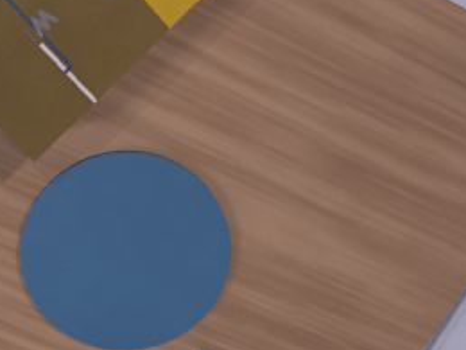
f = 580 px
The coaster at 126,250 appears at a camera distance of 24 centimeters.
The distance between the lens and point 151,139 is 24 centimeters.
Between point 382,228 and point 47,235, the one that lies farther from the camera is point 382,228.
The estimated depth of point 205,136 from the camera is 24 centimeters.
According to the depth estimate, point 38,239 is 23 centimeters from the camera.
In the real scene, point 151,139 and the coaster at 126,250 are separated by 5 centimeters, point to point.
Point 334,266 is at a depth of 27 centimeters.
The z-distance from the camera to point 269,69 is 24 centimeters.
